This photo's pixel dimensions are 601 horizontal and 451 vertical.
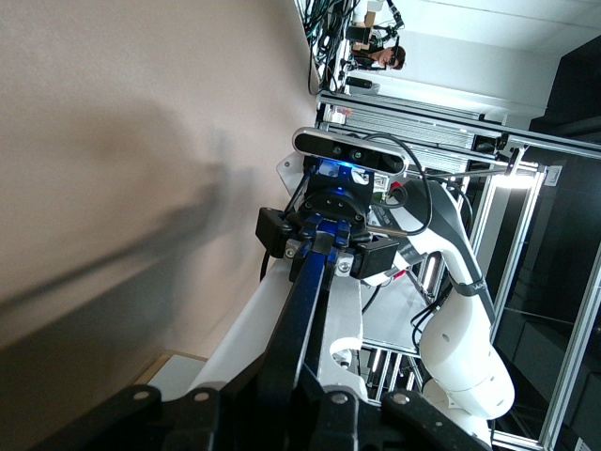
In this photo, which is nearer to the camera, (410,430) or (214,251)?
(410,430)

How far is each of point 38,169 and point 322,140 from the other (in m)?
0.222

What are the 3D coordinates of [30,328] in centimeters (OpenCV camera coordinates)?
(-16.2, 5.9, 21.5)

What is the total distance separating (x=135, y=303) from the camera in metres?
0.332

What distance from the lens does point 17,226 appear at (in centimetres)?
19.2

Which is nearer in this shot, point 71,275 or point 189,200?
point 71,275

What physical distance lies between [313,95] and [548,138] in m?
0.858

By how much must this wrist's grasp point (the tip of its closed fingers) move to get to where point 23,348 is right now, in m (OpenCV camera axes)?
(-0.154, 0.007, 0.048)

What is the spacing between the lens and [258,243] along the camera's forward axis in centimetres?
84.8

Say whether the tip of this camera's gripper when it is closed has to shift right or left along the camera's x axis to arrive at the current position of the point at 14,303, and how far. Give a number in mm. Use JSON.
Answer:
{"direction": "left", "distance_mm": 149}

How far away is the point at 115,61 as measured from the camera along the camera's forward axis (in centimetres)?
24.1

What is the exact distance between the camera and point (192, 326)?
497mm

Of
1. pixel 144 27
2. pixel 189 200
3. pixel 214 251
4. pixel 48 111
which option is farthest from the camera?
pixel 214 251

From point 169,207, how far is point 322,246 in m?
0.182

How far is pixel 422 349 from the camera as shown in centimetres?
69.5

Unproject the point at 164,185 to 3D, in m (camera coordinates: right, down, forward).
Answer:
(-0.130, -0.041, 0.341)

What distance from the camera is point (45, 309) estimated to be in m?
0.223

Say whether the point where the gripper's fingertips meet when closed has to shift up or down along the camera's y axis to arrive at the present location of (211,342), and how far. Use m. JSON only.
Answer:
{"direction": "down", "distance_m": 0.129}

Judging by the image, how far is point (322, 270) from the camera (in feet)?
0.695

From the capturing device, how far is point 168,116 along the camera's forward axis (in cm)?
32.2

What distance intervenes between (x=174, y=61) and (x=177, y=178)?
0.108m

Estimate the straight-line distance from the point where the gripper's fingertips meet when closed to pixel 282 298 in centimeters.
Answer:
5.2

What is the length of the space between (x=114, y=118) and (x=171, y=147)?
0.289ft

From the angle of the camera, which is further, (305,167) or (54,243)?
(305,167)

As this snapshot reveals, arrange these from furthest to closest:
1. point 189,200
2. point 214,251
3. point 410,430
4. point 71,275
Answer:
1. point 214,251
2. point 189,200
3. point 71,275
4. point 410,430

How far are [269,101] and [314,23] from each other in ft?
1.179

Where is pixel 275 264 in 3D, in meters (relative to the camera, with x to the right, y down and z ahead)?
(-0.020, 0.025, 0.258)
